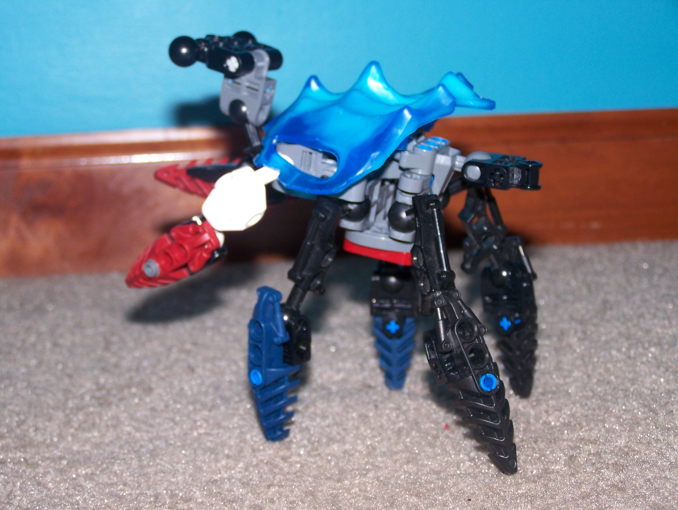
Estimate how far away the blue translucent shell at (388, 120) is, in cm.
43.5
